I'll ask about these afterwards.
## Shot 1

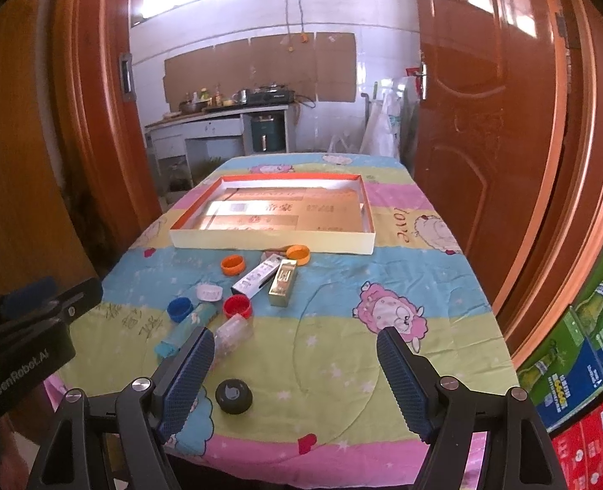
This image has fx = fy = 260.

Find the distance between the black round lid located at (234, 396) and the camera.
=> approximately 176 mm
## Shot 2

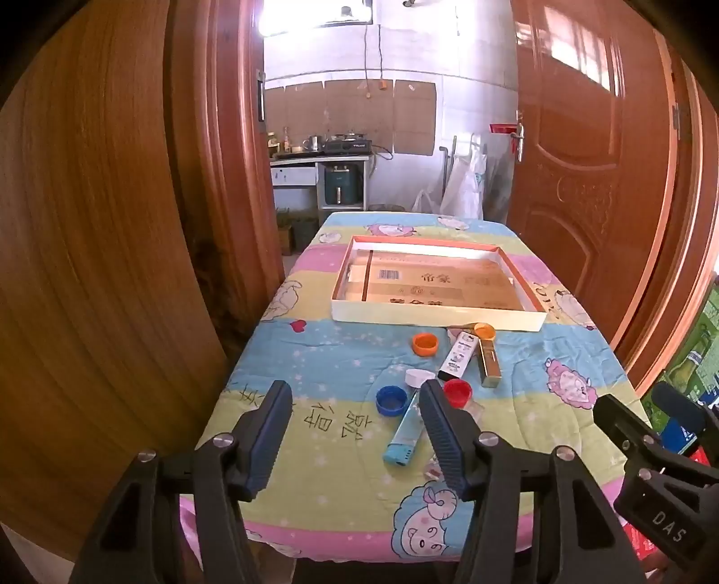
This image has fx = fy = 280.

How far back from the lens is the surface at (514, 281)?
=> approximately 420 mm
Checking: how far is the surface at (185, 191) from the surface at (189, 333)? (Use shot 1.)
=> approximately 2147 mm
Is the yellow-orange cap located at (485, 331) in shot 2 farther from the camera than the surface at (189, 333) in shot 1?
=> yes
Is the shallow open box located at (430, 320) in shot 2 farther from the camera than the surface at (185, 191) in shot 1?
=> no
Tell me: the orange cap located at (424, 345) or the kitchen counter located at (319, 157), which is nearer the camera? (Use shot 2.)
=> the orange cap
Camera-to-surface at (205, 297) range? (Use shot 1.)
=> approximately 272 mm
